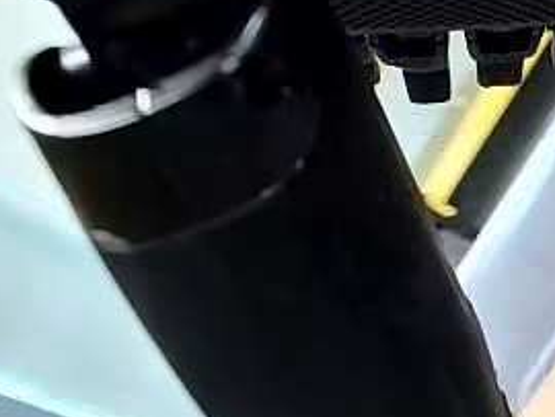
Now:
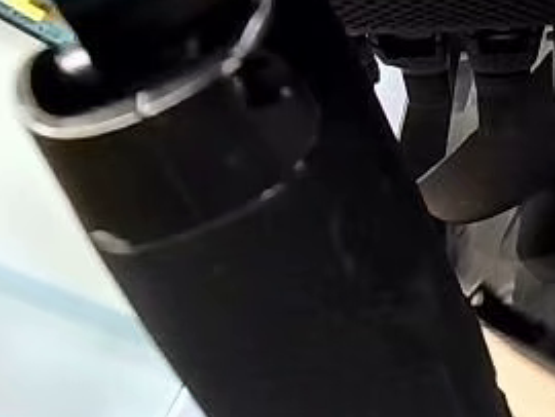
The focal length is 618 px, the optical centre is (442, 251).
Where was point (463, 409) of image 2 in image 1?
on the gripper
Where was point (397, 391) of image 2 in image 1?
on the gripper
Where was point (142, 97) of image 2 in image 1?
on the gripper
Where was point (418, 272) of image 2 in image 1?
on the gripper
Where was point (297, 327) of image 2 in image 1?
on the gripper
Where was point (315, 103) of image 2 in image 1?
on the gripper
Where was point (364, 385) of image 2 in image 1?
on the gripper
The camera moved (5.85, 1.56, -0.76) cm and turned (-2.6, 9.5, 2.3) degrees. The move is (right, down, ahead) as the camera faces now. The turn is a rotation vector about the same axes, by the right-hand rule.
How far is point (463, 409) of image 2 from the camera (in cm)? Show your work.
Same point in image 1: it moves with the camera, so can't triangulate
Estimated depth ≈ 7.2 cm
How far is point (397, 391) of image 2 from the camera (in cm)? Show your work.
Same point in image 1: it moves with the camera, so can't triangulate
Estimated depth ≈ 6.7 cm
